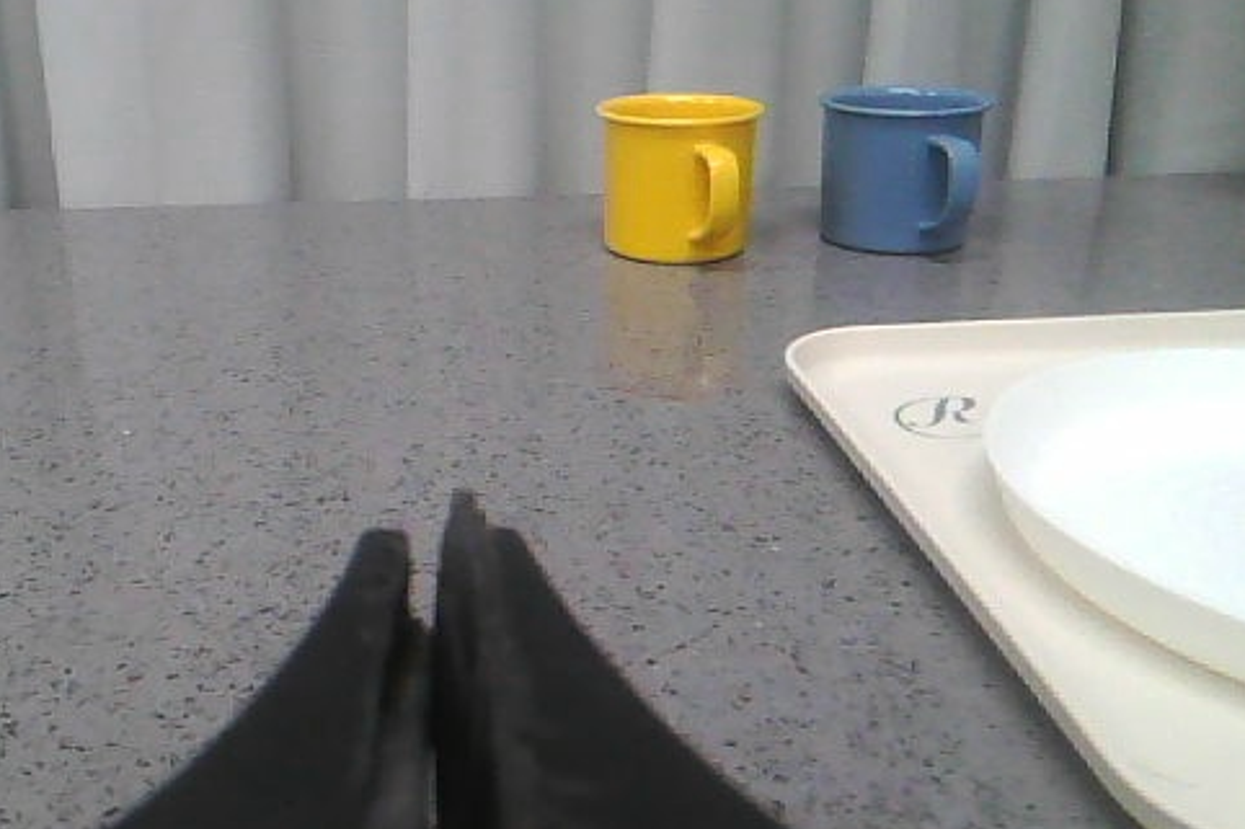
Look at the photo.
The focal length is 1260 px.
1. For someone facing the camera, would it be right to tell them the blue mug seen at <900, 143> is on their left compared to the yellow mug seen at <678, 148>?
Yes
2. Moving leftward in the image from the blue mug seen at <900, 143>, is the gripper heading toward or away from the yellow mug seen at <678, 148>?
Toward
